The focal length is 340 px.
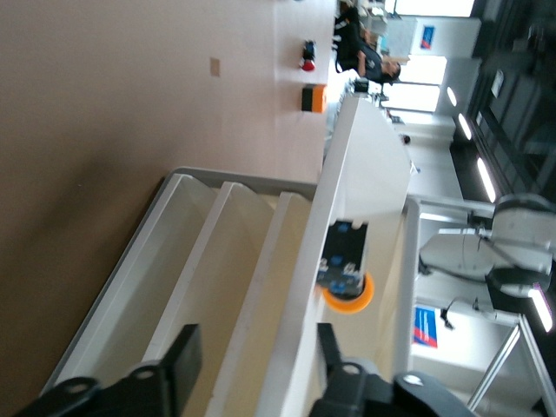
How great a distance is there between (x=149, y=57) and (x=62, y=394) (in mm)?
335

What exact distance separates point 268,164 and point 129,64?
1.653 feet

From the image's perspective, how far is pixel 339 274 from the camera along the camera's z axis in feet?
0.745

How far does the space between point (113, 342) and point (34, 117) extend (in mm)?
212

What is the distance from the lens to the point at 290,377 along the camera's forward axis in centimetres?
16.7

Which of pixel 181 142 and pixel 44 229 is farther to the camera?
pixel 181 142

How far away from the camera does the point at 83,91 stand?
10.90 inches

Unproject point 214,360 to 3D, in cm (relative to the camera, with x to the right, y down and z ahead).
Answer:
(-6.1, 13.6, 30.9)

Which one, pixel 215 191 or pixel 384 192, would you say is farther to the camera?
pixel 215 191

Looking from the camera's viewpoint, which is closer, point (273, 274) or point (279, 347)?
point (279, 347)

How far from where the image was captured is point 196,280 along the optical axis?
1.074 feet

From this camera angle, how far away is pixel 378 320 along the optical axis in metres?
0.350

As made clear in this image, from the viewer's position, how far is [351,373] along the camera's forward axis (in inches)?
4.38

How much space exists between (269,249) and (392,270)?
137 mm

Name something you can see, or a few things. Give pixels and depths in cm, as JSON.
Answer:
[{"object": "button", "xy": [342, 270], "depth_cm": 22.4}]

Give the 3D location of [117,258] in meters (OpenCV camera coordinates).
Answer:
(-0.168, 0.047, 0.344)

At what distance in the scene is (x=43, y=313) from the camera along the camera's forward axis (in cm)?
26.9

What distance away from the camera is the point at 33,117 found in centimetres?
23.9
